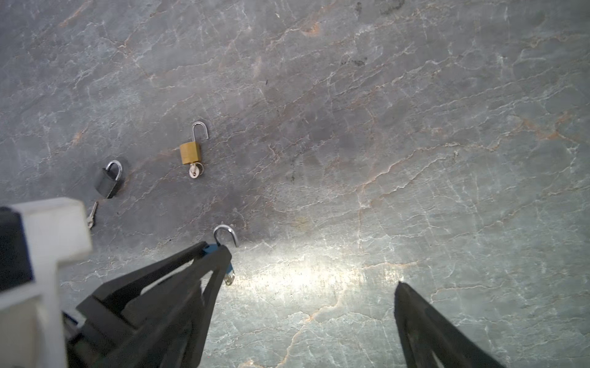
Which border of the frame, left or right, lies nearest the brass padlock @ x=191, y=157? left
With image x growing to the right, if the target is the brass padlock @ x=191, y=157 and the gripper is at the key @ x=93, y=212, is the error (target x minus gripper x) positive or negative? positive
